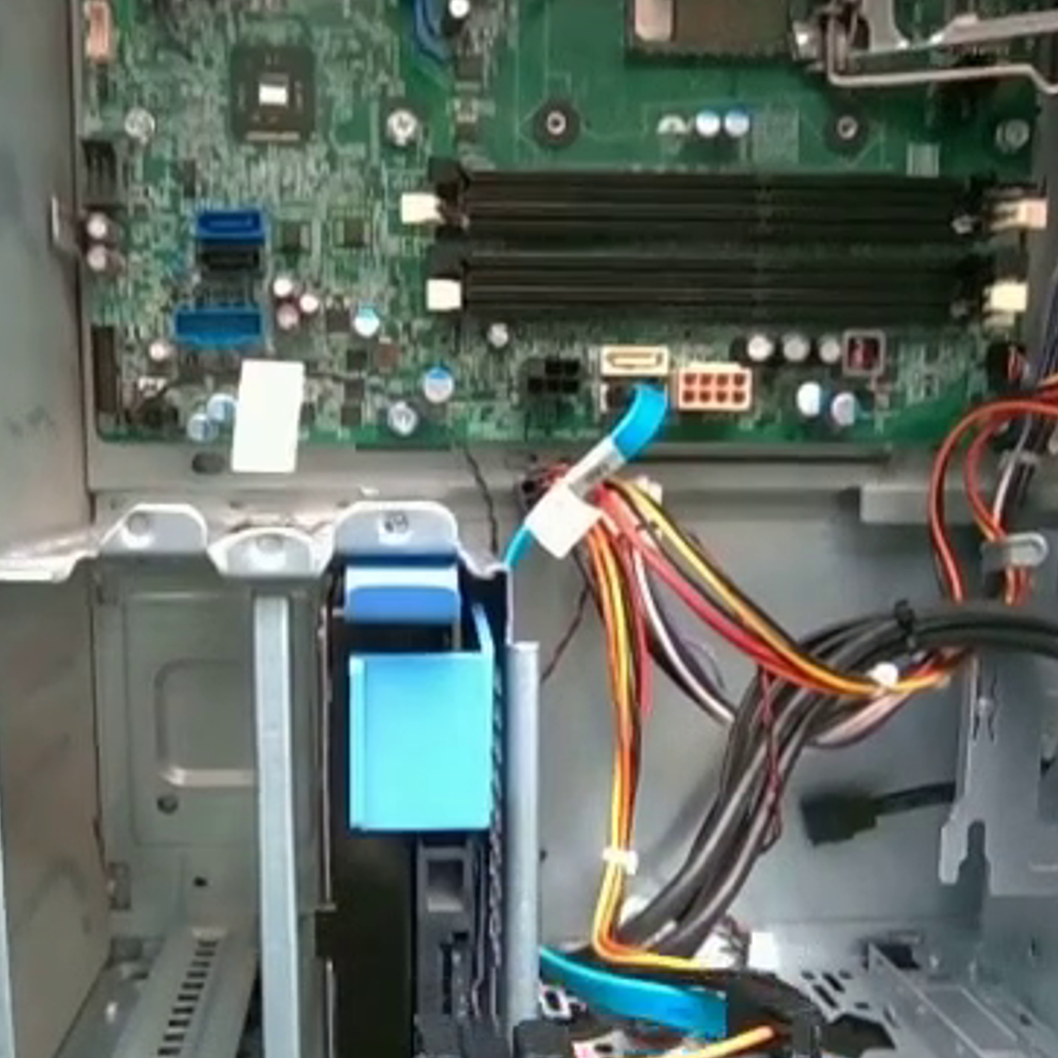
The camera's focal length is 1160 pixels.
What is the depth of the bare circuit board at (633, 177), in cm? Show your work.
Physical size ≈ 23.9 cm
Opposite edges: (83, 177), (1024, 177)
Size in the image = 1024 - 83 = 941 px
Distance from the camera = focal length × physical size / size in the image = 1160 × 23.9 / 941 = 29.5 cm
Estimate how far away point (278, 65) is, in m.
0.286
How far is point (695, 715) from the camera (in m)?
0.328
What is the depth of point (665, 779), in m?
0.332
